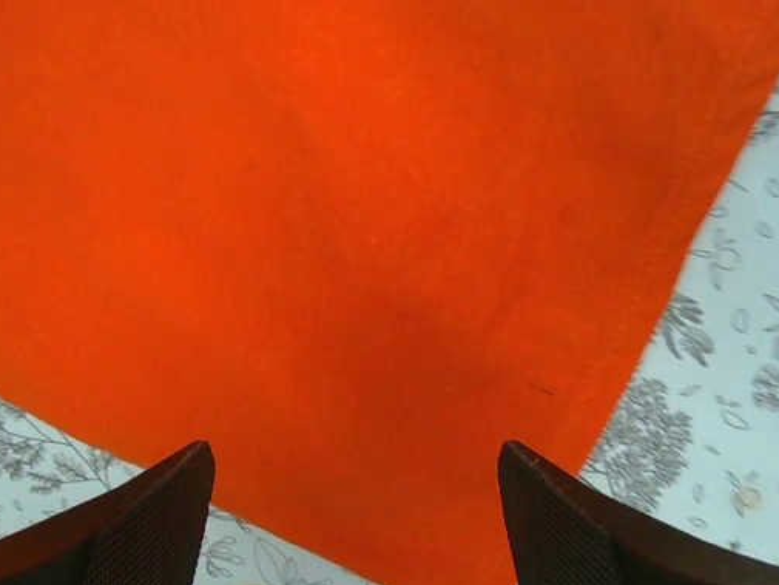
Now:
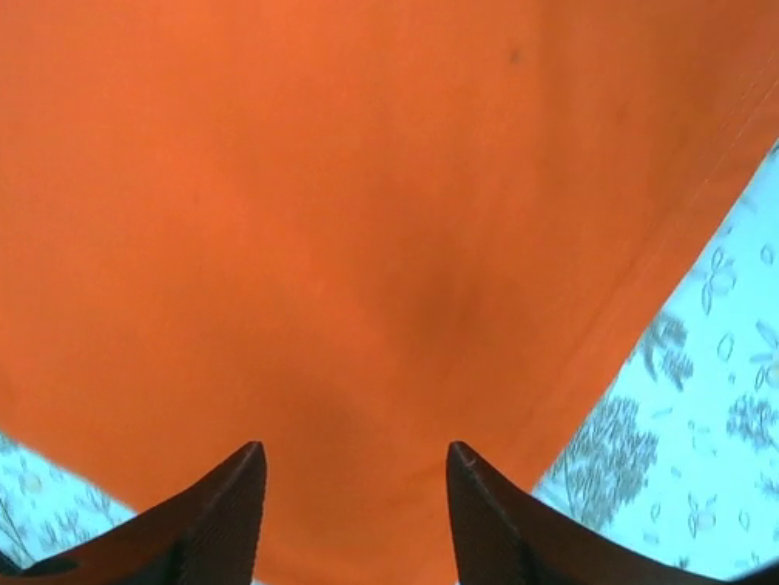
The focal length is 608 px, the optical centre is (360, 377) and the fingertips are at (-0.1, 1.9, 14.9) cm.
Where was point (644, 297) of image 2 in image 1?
[655, 280]
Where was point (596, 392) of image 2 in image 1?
[624, 375]
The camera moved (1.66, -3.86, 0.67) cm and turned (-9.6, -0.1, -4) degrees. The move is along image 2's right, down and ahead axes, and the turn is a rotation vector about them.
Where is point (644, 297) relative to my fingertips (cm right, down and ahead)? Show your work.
Match in image 1: (655, 280)
Lens distortion: small
Without the rotation = (655, 280) rotated by (9.6, 0.1, 4) degrees = (678, 194)
Disparity in y = 194 - 297 = -103 px
Pixels from centre = 194 - 377 = -183 px
Depth = (focal length · move down - pixels from centre · move ahead) / disparity = (608 · (-3.86) - (-183) · 0.67) / (-103) = (-2346.88 - (-122.61)) / (-103) = -2224.27 / (-103) = 21.6 cm
Right of the camera = (x - centre x) · depth / focal length = (644 - 360) · 21.6 / 608 = 10.1 cm
Down from the camera = (y - centre y) · depth / focal length = (297 - 377) · 21.6 / 608 = -2.8 cm
From the fingertips = (right, down, depth) - fingertips = (10.1, -2.8, 21.6) - (-0.1, 1.9, 14.9) = (10.2, -4.7, 6.7) cm
If I closed now, would that point be between the fingertips? no
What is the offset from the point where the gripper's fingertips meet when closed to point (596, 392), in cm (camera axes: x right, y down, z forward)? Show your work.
Match in image 1: (624, 375)
Lens distortion: small
Without the rotation = (624, 375) rotated by (9.6, 0.1, 4) degrees = (632, 291)
Disparity in y = 291 - 392 = -101 px
Pixels from centre = 291 - 377 = -86 px
Depth = (focal length · move down - pixels from centre · move ahead) / disparity = (608 · (-3.86) - (-86) · 0.67) / (-101) = (-2346.88 - (-57.62)) / (-101) = -2289.26 / (-101) = 22.7 cm
Right of the camera = (x - centre x) · depth / focal length = (596 - 360) · 22.7 / 608 = 8.8 cm
Down from the camera = (y - centre y) · depth / focal length = (392 - 377) · 22.7 / 608 = 0.6 cm
From the fingertips = (right, down, depth) - fingertips = (8.8, 0.6, 22.7) - (-0.1, 1.9, 14.9) = (8.9, -1.3, 7.8) cm
If I closed now, would that point be between the fingertips? no
